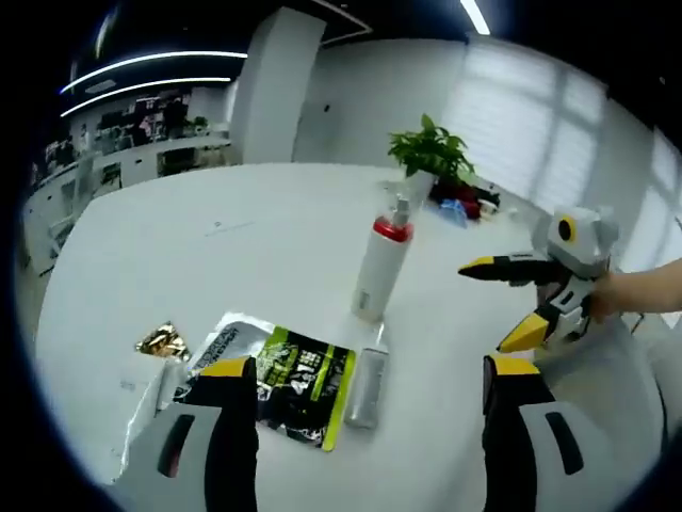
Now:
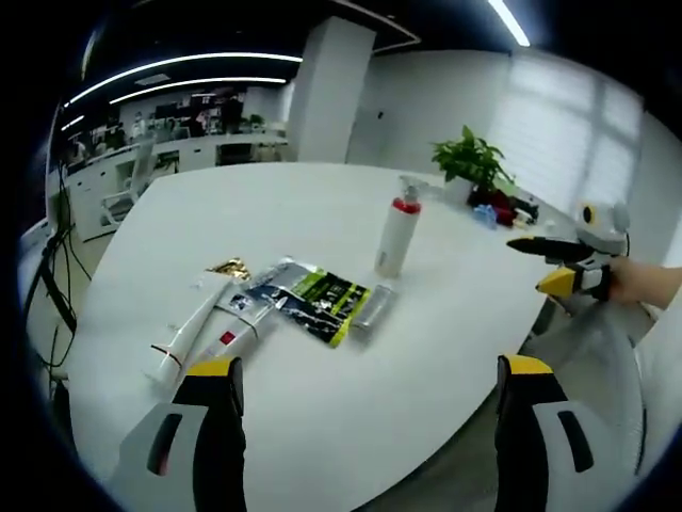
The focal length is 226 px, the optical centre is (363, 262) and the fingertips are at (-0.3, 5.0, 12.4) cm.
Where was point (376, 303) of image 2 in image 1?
[366, 375]
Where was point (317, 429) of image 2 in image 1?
out of view
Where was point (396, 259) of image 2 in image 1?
[382, 300]
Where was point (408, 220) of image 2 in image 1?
[397, 249]
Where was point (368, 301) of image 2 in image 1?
[355, 373]
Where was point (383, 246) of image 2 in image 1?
[363, 285]
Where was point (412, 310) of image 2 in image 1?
[411, 368]
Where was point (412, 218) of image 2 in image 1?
[402, 246]
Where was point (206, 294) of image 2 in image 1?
[140, 396]
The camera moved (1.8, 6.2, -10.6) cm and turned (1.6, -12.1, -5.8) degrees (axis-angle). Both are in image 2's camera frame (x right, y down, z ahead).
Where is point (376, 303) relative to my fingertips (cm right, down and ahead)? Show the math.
Same point in image 1: (366, 375)
Lens distortion: too large to triangulate
Estimated depth ≈ 28.1 cm
Right of the camera = (x - centre x) * depth / focal length = (376 - 363) * 28.1 / 226 = 1.6 cm
Down from the camera = (y - centre y) * depth / focal length = (303 - 262) * 28.1 / 226 = 5.1 cm
From the fingertips = (right, down, depth) - fingertips = (1.6, 5.1, 28.1) - (-0.3, 5.0, 12.4) = (1.9, 0.1, 15.7) cm
Would the fingertips close on that exact spot? no
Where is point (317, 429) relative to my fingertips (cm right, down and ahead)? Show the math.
Same point in image 1: out of view, so can't triangulate
Estimated depth ≈ 16.3 cm
Right of the camera ≈ -4.3 cm
Down from the camera ≈ 15.3 cm
From the fingertips = (right, down, depth) - fingertips = (-4.3, 15.3, 16.3) - (-0.3, 5.0, 12.4) = (-4.0, 10.3, 3.9) cm
Would the fingertips close on that exact spot? no
